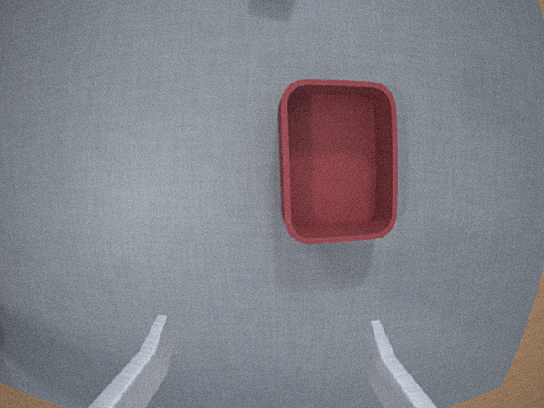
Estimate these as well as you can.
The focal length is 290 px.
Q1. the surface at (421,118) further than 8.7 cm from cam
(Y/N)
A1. Y

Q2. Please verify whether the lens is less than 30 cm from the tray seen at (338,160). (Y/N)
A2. Y

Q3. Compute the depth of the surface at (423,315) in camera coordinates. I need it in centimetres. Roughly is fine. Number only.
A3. 24

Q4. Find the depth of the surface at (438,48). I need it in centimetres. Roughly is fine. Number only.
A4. 20

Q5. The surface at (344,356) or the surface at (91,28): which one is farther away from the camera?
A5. surface at (344,356)

